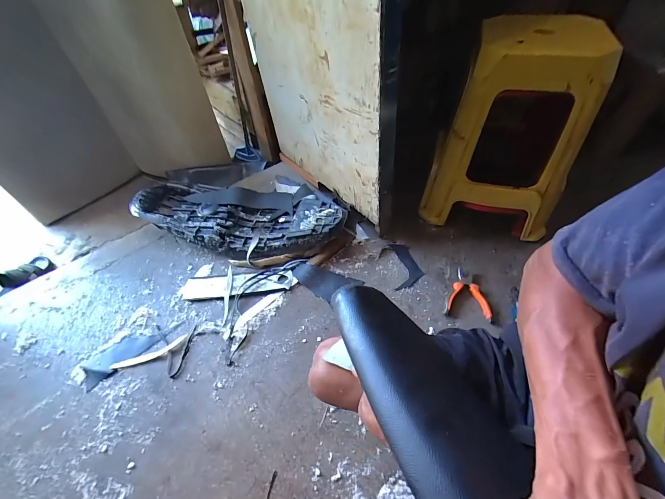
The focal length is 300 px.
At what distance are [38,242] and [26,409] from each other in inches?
31.04

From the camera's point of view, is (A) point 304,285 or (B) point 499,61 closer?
(B) point 499,61

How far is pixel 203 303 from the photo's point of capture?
816mm

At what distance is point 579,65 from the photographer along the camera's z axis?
602 mm

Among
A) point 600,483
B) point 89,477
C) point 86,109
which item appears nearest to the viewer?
point 600,483

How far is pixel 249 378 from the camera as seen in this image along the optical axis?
0.68m

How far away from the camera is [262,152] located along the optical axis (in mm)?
1253

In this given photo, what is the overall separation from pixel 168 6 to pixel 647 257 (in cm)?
122.1

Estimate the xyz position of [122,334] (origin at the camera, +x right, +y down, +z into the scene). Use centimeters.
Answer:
(-54.1, 21.8, 77.2)

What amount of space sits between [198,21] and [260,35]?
694 millimetres

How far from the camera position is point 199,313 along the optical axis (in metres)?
0.80

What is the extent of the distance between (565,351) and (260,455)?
22.47 inches

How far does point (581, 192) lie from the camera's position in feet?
4.10

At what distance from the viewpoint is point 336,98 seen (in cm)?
71.6

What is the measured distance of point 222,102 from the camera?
1280mm

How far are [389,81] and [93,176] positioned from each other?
1.31 metres

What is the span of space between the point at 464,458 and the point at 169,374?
26.60 inches

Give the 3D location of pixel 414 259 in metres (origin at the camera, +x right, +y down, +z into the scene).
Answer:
(0.239, 0.029, 0.873)

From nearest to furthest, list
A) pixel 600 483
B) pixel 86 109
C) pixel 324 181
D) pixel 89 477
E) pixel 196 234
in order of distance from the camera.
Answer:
pixel 600 483 → pixel 89 477 → pixel 196 234 → pixel 324 181 → pixel 86 109

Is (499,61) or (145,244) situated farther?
(145,244)

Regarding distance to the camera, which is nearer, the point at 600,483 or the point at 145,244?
the point at 600,483

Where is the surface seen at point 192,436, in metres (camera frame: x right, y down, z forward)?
(-0.287, 0.383, 0.615)

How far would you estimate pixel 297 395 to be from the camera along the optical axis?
65.2 centimetres
